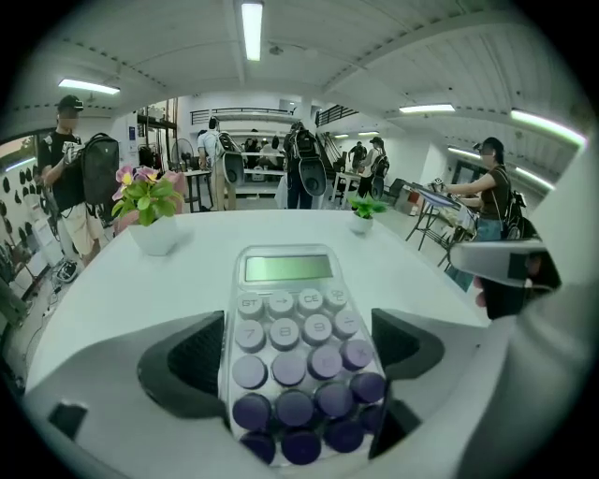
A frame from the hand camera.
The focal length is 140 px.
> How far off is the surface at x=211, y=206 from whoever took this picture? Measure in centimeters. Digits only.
250.4
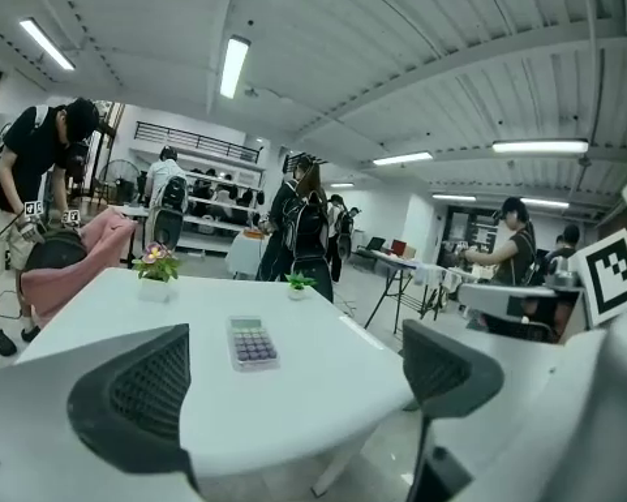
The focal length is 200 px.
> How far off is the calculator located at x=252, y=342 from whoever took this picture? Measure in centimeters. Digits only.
39.7
